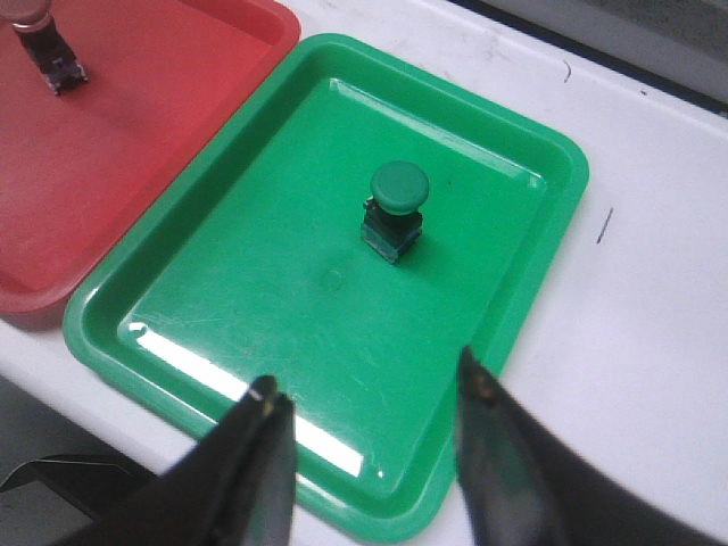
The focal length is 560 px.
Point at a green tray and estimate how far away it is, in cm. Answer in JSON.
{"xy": [246, 278], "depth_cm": 39.9}
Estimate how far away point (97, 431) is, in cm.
34.8
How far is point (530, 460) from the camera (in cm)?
7.7
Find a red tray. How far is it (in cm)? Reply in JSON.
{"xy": [89, 154], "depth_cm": 43.4}
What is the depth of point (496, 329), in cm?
36.6
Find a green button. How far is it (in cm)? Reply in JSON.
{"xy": [400, 184], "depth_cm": 35.5}
